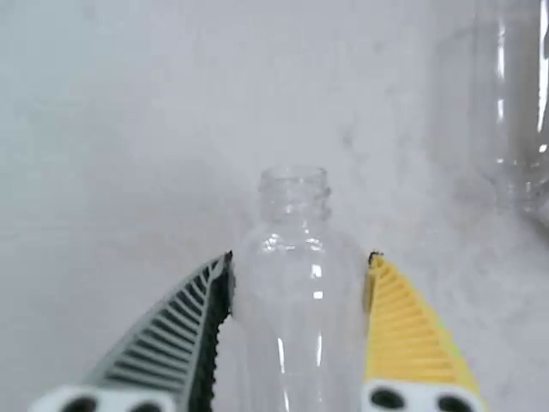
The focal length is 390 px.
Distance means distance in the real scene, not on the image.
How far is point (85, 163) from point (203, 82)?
0.312ft

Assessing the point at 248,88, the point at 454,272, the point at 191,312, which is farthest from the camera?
the point at 248,88

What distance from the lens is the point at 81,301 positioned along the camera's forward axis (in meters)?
0.244

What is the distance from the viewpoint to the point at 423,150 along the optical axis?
22.3cm

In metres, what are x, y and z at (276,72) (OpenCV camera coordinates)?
(0.001, -0.085, 0.246)

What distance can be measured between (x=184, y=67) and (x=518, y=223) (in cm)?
22.2

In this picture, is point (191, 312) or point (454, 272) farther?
point (454, 272)

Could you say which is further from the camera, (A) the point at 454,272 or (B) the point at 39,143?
(B) the point at 39,143

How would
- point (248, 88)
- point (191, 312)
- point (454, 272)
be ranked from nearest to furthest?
point (191, 312)
point (454, 272)
point (248, 88)

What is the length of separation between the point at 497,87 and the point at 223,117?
162 mm

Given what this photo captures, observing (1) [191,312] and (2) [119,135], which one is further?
(2) [119,135]

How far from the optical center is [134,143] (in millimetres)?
258

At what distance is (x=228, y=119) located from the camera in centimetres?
25.0

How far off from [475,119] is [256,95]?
0.130 metres

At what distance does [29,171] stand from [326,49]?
0.215 meters

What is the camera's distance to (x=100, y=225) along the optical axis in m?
0.250

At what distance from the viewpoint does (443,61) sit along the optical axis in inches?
8.86

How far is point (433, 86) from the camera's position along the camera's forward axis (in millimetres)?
225

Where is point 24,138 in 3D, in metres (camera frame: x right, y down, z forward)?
(-0.176, -0.047, 0.271)

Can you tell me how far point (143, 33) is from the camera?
0.871ft

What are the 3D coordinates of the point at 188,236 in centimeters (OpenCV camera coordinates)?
(-5.5, 1.9, 24.4)

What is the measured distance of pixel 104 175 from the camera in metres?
0.254

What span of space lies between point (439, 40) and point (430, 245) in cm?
11.9
